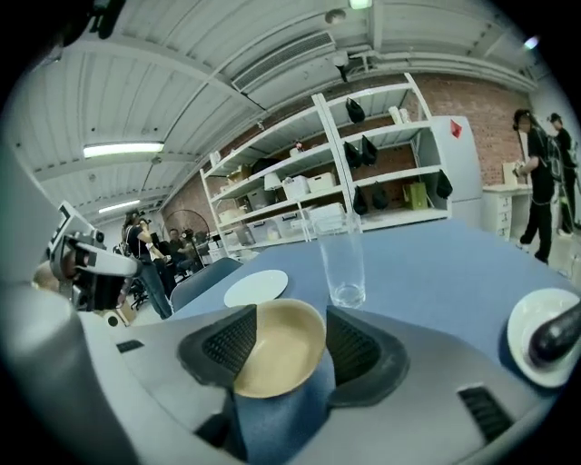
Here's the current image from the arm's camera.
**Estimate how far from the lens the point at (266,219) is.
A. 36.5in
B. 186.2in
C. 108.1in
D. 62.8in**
D

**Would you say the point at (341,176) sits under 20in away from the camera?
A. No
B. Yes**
A

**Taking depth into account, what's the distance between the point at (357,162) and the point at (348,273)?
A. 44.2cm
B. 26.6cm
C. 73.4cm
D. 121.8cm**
D

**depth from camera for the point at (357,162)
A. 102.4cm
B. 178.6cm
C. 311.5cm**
A

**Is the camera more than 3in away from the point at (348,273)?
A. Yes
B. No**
A

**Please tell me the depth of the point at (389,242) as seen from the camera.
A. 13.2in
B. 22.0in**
A

